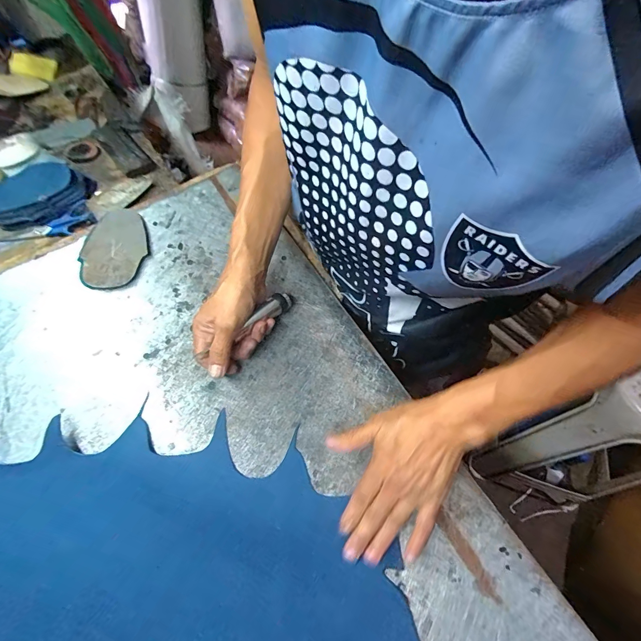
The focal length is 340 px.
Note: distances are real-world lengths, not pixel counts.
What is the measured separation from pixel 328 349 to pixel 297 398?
7.3cm

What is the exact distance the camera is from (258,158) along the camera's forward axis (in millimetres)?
394

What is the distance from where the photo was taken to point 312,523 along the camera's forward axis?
0.357m

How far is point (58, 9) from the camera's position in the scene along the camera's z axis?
766mm

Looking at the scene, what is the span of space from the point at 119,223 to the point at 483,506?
619 millimetres

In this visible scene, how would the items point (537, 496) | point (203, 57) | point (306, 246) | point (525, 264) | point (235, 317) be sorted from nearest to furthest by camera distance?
point (525, 264) → point (235, 317) → point (306, 246) → point (537, 496) → point (203, 57)

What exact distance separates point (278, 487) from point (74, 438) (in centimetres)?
24.3

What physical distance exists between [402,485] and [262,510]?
150mm

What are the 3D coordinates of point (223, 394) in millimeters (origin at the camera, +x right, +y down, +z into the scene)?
(-119, 91, 418)

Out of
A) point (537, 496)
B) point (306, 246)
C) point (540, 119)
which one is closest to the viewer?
point (540, 119)

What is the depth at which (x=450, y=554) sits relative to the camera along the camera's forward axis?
34.3 cm

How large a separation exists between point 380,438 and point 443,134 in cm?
26.7

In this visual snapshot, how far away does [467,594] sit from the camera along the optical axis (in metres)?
0.330

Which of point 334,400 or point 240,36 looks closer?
point 334,400

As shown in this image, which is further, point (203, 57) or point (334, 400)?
point (203, 57)

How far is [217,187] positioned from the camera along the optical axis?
55.1 centimetres

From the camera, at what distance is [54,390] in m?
0.421

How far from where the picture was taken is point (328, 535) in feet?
1.149

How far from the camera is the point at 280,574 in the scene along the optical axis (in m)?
0.334

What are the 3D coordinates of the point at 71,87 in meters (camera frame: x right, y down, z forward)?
(-0.571, -0.533, 0.791)

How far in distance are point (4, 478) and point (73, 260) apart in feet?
0.955

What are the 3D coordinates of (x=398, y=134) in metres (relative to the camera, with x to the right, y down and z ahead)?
(0.049, -0.116, 0.214)

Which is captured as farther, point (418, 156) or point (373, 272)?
point (373, 272)
